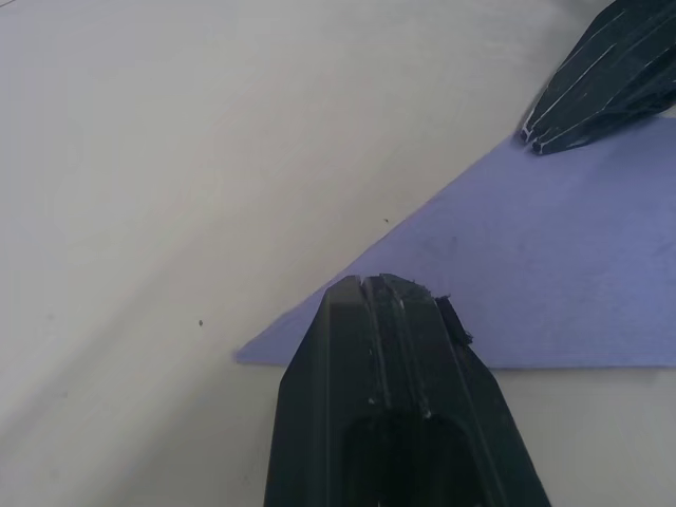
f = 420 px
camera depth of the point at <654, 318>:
94 mm
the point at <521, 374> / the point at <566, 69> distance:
86 mm
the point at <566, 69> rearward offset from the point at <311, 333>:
43 mm
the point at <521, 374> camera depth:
91 mm
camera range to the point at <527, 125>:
118 mm
